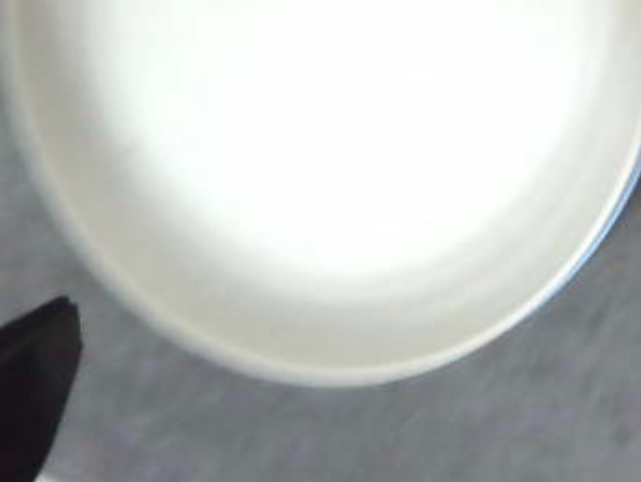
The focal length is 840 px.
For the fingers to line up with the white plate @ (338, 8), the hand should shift 1.7 cm to the left.
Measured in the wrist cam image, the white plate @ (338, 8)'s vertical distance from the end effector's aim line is 0.9 cm up.
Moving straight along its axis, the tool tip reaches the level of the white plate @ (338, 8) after 15.6 cm.
